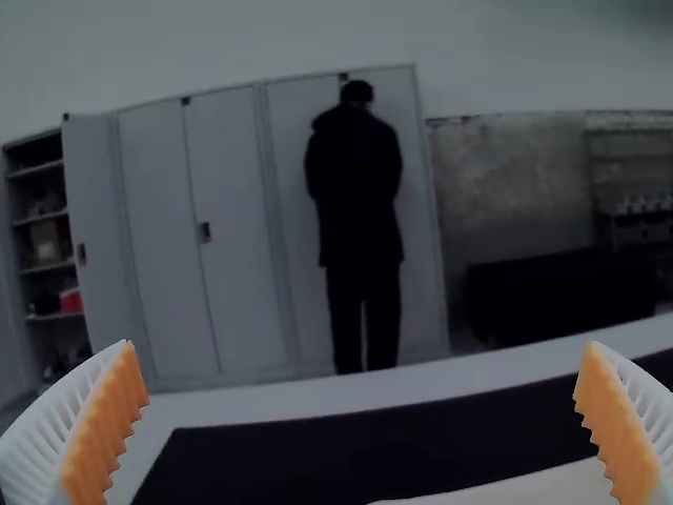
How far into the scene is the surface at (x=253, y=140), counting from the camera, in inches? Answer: The surface at (x=253, y=140) sits about 140.4 inches away.
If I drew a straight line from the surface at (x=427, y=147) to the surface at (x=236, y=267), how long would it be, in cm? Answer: Approximately 144.6 centimetres.
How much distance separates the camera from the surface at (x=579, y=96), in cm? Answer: 415.5 centimetres or so.
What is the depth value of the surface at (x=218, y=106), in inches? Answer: 138.8 inches from the camera.
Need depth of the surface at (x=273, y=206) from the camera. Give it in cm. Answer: Around 362.7 centimetres.
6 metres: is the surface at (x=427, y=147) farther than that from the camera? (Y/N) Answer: N
